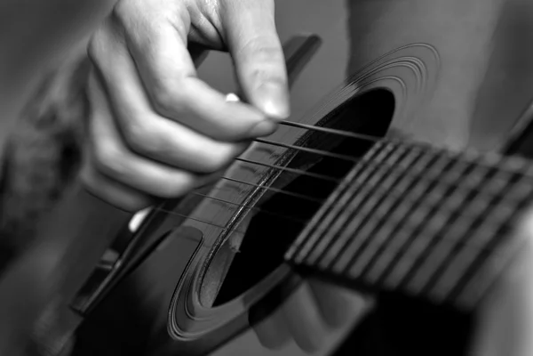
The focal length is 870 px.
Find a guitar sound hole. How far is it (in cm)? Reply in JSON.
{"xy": [296, 208], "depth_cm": 33.2}
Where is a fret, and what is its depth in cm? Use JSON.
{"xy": [404, 217], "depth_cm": 27.4}
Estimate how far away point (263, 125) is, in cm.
33.7
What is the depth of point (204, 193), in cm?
36.2
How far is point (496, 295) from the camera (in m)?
0.251
